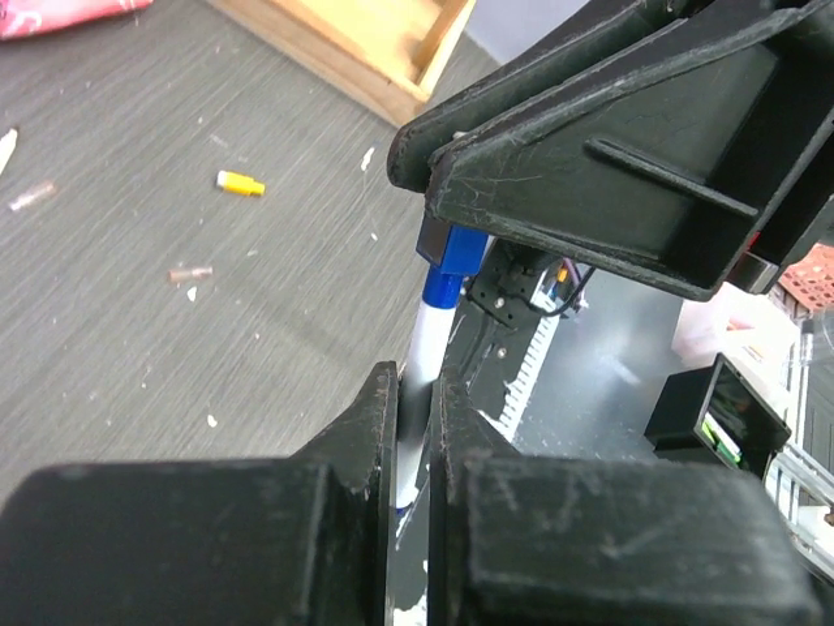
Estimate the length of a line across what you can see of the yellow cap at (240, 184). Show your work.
True span: about 4.1 cm
Endpoints: (216, 178), (263, 190)
Span in pixels = sqrt((263 - 216)^2 + (190 - 178)^2) = 49 px
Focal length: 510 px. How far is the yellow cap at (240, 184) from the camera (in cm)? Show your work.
Distance = focal length * true span / span in pixels = 510 * 4.1 / 49 = 42.7 cm
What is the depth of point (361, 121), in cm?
55.9
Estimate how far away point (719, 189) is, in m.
0.125
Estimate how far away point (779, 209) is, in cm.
13.4
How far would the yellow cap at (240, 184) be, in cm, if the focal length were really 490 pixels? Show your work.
Distance = focal length * true span / span in pixels = 490 * 4.1 / 49 = 41.0 cm
